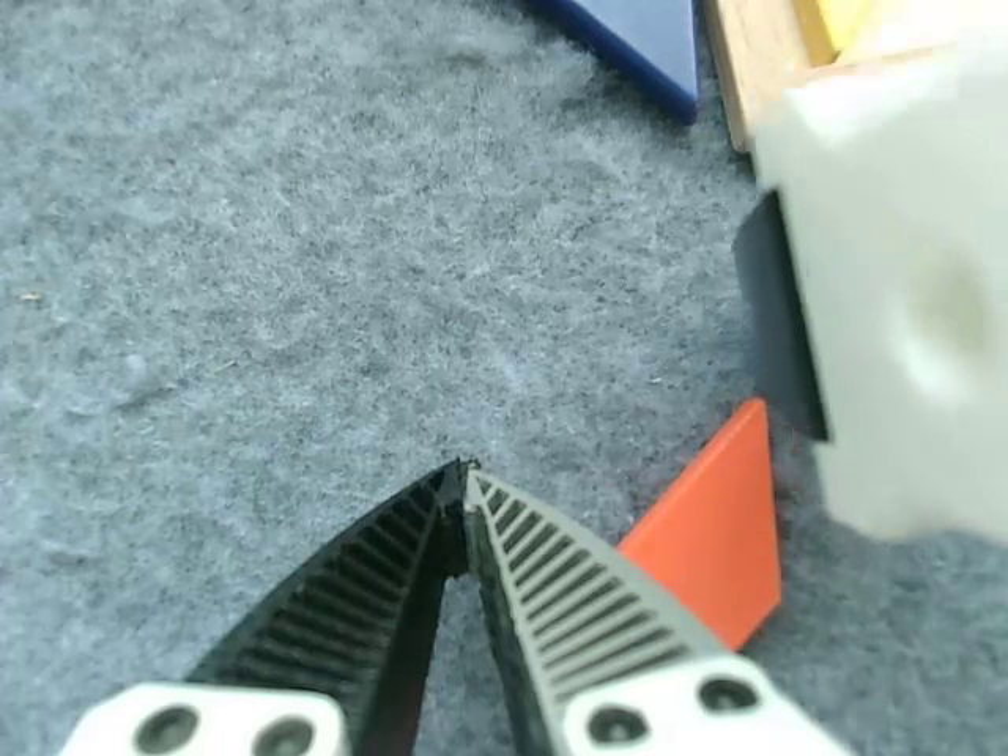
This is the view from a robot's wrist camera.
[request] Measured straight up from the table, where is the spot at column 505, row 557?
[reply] Roughly 35 millimetres
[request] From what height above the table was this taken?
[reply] Roughly 132 millimetres
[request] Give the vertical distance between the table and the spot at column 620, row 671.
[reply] Roughly 54 millimetres
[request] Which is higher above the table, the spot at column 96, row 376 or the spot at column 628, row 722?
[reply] The spot at column 628, row 722
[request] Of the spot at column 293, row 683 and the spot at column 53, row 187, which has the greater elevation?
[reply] The spot at column 293, row 683
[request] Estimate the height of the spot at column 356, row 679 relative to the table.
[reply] Roughly 52 millimetres
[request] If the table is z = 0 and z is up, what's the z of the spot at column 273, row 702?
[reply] Roughly 61 millimetres
